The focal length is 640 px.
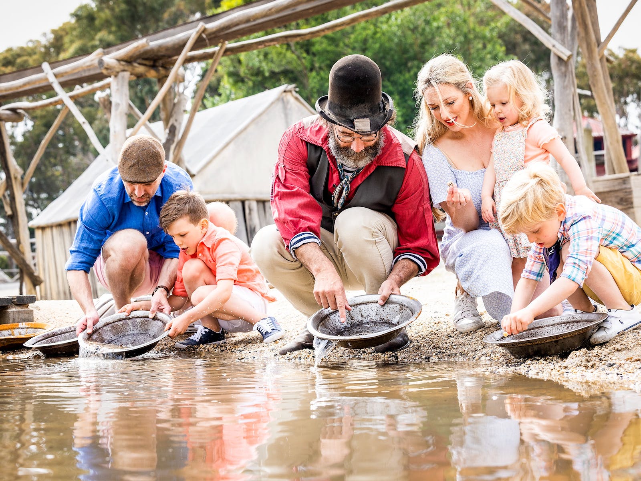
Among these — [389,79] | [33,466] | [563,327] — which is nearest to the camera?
[33,466]

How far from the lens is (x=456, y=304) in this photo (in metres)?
3.54

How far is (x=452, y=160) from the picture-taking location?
132 inches

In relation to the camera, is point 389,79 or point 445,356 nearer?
point 445,356

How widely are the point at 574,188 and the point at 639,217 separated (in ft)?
11.1

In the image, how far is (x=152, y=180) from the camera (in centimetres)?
365

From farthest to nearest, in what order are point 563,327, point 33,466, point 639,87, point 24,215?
point 639,87 → point 24,215 → point 563,327 → point 33,466

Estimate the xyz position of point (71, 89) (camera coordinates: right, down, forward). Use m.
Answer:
(-10.17, -6.17, 26.25)

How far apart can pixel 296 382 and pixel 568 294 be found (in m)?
1.12

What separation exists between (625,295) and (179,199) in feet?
7.65

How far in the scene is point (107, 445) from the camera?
164cm

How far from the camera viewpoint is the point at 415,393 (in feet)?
6.92

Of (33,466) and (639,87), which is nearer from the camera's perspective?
(33,466)

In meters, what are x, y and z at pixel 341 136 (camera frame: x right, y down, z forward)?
(0.10, -0.48, 2.98)

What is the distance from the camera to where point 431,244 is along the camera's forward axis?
10.6 feet

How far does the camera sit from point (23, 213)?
9.70 meters

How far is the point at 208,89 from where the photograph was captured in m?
29.3

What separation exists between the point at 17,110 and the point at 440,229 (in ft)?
31.7

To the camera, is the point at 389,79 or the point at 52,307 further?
the point at 389,79

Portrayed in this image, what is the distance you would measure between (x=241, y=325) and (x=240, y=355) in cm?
58

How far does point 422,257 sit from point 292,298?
0.77 metres

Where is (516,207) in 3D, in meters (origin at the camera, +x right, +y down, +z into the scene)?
(0.80, -0.14, 2.64)

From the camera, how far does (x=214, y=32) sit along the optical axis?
23.1ft
